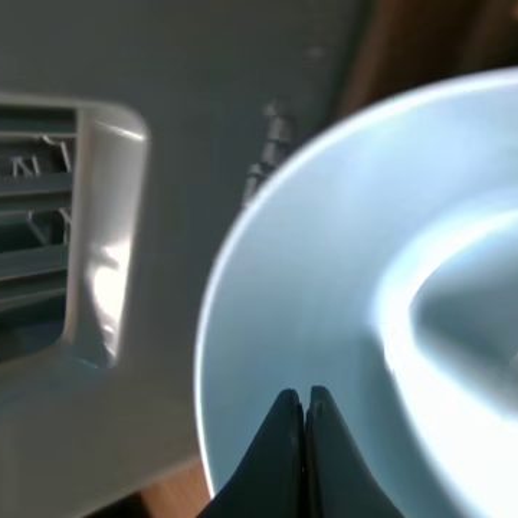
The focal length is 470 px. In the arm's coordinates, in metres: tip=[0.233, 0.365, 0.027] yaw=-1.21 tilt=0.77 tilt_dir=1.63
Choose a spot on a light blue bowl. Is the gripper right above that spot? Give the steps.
Light blue bowl: at (489, 271)
Where the gripper would land: (358, 390)
Gap right in the image ≈ 0.024 m
Gap up in the image ≈ 0.032 m
Image right, in the arm's axes = (cos(yaw), sin(yaw)) = (cos(-1.21), sin(-1.21)) = (0.353, -0.936)
Image up, in the arm's axes = (-sin(yaw), cos(yaw)) = (0.936, 0.353)
Move = gap right * image right + gap up * image up = 0.024 * (0.353, -0.936) + 0.032 * (0.936, 0.353) = (0.038, -0.011) m
Goal = tip + move = (0.233, 0.365) + (0.038, -0.011) = (0.271, 0.354) m
Distance to move = sqrt(0.038^2 + (-0.011)^2) = 0.040 m
Lined up (within 0.02 m)? 0.040 >= 0.02, so no
